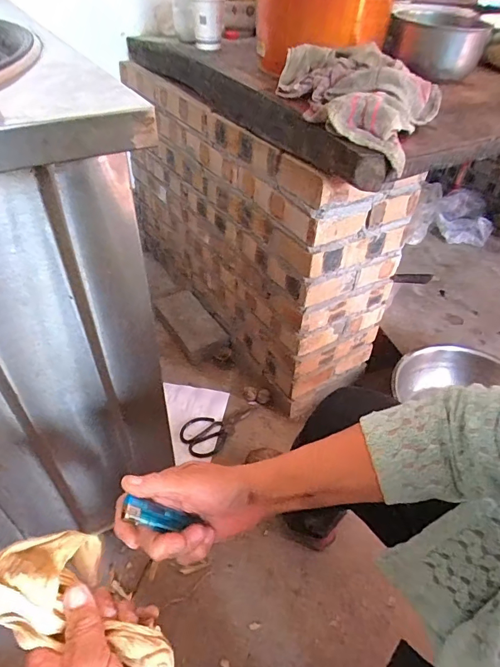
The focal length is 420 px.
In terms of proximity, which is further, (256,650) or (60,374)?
(256,650)

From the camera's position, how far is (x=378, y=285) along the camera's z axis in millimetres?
843

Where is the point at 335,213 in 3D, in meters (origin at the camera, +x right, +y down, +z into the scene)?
(0.133, -0.186, 0.658)

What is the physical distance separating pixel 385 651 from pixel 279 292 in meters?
0.61

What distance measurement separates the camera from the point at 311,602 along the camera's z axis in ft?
2.33

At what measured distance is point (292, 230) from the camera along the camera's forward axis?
2.321ft

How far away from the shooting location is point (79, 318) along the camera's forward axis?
0.42 m

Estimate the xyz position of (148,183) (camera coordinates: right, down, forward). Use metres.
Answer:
(-0.289, -0.427, 1.206)

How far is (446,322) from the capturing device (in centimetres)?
122.9

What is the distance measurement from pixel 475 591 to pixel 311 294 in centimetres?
47.9

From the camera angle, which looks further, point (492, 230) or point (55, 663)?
point (492, 230)

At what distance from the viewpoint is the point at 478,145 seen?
61.0cm

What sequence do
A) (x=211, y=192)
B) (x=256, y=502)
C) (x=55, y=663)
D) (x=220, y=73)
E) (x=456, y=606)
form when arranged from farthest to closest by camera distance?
(x=211, y=192)
(x=220, y=73)
(x=456, y=606)
(x=256, y=502)
(x=55, y=663)

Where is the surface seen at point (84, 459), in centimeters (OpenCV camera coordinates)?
(-22.0, 16.7, 56.2)

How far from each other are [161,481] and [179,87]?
847 millimetres

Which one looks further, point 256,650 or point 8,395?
point 256,650

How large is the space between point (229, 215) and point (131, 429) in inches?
19.47

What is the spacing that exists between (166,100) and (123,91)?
0.69 m

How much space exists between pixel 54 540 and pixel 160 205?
3.350 ft

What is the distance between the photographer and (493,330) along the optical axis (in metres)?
1.21

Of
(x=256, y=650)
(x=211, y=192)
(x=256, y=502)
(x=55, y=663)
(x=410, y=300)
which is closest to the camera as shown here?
(x=55, y=663)

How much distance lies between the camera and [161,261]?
1349 millimetres

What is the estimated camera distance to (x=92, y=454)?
22.28 inches
